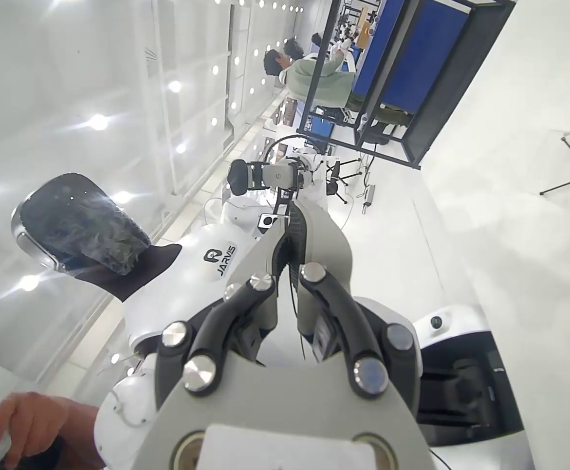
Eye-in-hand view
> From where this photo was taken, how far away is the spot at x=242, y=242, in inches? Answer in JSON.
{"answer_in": 20}
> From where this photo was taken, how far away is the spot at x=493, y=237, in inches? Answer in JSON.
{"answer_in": 16}
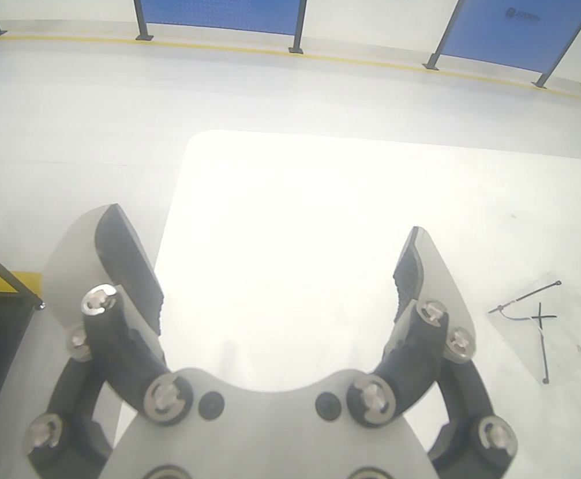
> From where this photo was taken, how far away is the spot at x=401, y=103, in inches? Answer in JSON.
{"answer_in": 86}
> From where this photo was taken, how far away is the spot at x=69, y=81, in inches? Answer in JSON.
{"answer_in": 68}
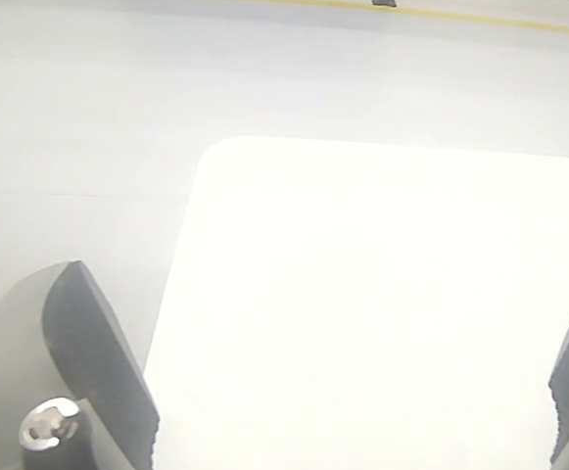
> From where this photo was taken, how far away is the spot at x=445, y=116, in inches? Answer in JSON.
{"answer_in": 76}
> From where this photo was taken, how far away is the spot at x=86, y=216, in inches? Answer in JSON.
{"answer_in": 58}
